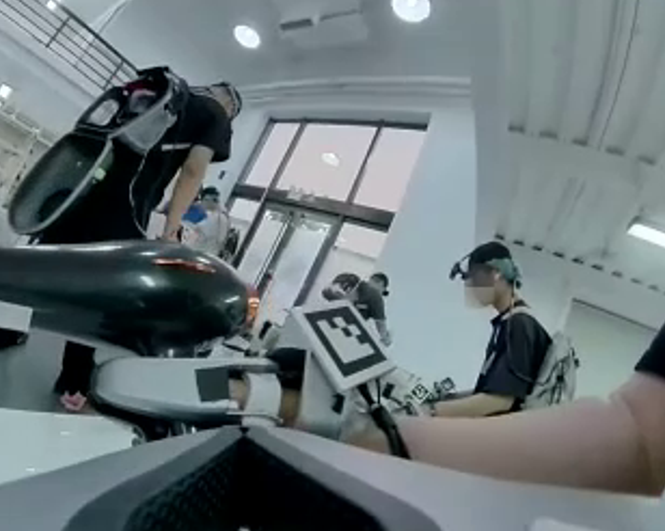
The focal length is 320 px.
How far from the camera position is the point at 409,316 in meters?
3.98

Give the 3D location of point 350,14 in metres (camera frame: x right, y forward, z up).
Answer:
(0.462, 4.242, 3.670)

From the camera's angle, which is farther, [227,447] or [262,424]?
[262,424]

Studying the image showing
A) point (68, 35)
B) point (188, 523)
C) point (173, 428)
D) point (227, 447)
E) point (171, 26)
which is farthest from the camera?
point (171, 26)

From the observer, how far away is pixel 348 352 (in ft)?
0.72

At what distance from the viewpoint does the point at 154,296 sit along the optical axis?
17.6cm

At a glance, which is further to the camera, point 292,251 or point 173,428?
point 292,251

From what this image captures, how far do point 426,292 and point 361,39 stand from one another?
152.07 inches

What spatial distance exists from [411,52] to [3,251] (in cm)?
560.7

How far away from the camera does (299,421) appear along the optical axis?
17.0 cm

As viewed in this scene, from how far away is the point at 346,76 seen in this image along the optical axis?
17.498 ft

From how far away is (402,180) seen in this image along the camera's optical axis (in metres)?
5.01

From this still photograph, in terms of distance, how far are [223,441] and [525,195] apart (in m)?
3.60

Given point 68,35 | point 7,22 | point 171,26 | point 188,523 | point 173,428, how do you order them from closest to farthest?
point 188,523 < point 173,428 < point 7,22 < point 68,35 < point 171,26

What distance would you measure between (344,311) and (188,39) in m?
7.08

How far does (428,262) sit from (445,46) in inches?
119.30

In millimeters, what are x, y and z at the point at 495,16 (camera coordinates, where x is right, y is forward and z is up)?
(958, 1534, 1323)

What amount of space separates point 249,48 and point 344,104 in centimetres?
208.4

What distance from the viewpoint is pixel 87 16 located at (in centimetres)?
357.3

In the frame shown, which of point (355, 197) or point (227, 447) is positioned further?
point (355, 197)

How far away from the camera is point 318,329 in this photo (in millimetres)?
218

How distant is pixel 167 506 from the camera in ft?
0.19

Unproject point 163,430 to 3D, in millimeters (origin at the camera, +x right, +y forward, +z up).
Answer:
(-93, 156, -97)
